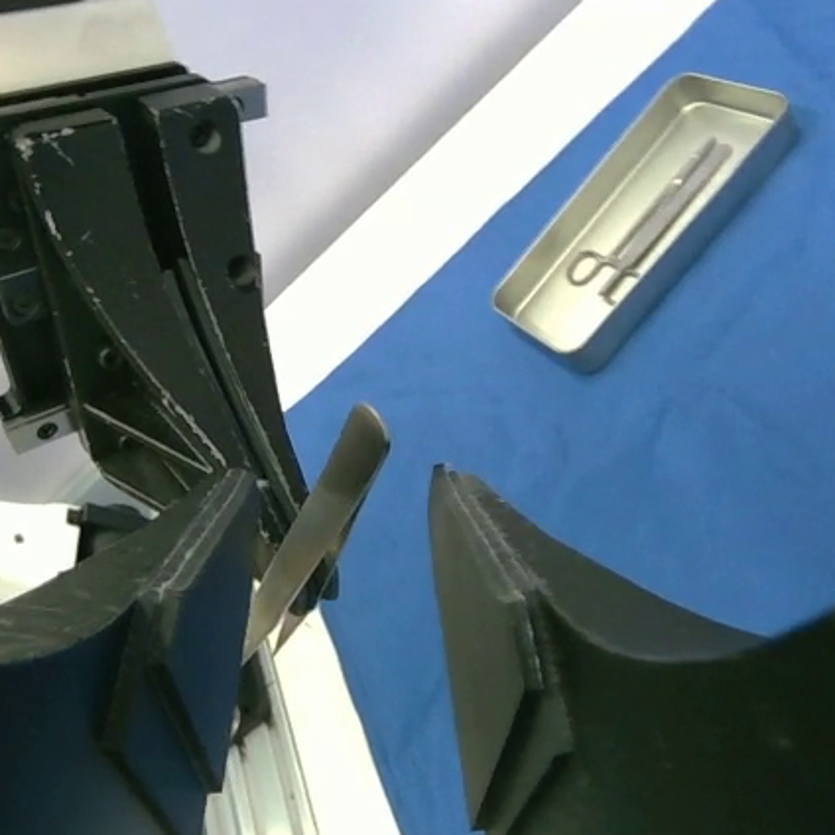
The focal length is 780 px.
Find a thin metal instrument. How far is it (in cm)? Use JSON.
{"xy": [316, 538], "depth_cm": 15.1}
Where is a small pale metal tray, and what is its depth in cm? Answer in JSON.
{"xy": [709, 138], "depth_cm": 50.1}
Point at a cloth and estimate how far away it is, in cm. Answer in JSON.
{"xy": [767, 463], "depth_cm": 38.9}
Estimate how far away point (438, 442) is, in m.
0.54
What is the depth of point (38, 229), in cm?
17.4
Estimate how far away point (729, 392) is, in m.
0.42
